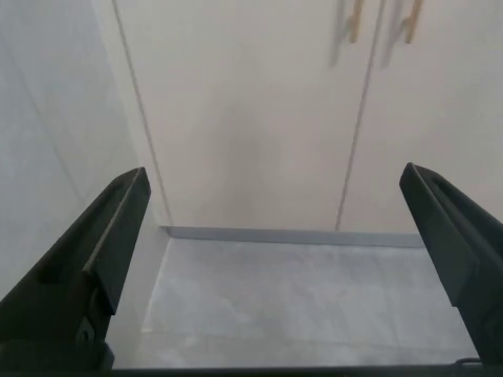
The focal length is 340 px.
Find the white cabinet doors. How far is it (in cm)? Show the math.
Position in the image: (253, 105)
Endpoints: (147, 115), (357, 115)
Span in pixels = 357 − 147 = 210 px
True span ≈ 39.9 cm
Distance = focal length × true span / span in pixels = 340 × 39.9 / 210 = 64.6 cm
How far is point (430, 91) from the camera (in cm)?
57.9
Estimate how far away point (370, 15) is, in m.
0.508
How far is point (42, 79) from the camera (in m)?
0.428
